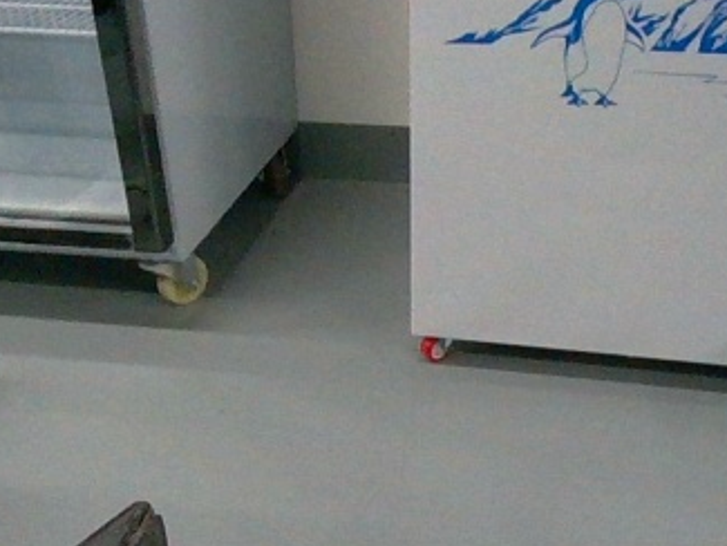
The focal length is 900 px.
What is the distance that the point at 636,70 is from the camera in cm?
79.7

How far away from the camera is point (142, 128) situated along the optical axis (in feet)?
3.076

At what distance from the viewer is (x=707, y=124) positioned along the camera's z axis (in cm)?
80.3

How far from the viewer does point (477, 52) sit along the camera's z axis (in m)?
0.828

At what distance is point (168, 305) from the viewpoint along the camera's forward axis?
44.56 inches

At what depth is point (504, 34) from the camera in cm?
81.5

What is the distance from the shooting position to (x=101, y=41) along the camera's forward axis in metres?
0.903

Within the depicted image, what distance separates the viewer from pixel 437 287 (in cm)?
94.8

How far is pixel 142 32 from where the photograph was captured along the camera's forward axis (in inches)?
35.43

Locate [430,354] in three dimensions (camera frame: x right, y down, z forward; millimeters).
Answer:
(77, 93, 1005)
